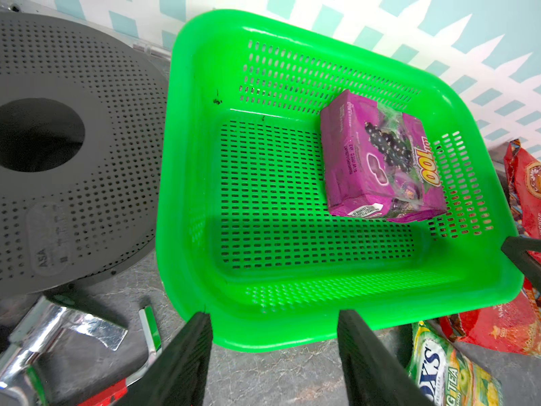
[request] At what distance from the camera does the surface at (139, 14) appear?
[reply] 28.1 cm
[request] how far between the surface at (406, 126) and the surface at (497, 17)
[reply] 14.5 cm
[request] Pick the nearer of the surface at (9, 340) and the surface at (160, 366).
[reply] the surface at (160, 366)
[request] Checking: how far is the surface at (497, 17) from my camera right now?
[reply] 26.6 cm
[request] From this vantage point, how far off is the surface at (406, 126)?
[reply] 31.3 cm
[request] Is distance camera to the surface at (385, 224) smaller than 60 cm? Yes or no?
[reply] yes
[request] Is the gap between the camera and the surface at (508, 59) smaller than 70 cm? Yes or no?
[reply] yes
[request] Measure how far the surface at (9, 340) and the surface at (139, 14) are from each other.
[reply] 33.5 cm
